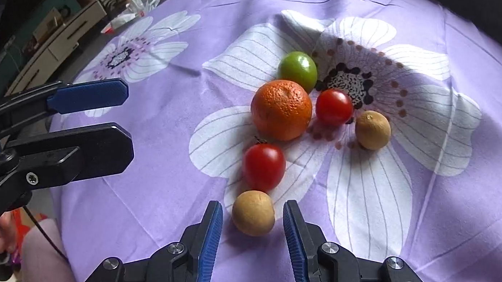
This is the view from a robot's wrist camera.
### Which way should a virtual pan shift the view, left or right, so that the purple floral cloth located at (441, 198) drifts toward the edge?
left

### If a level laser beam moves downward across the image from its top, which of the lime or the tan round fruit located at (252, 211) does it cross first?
the lime

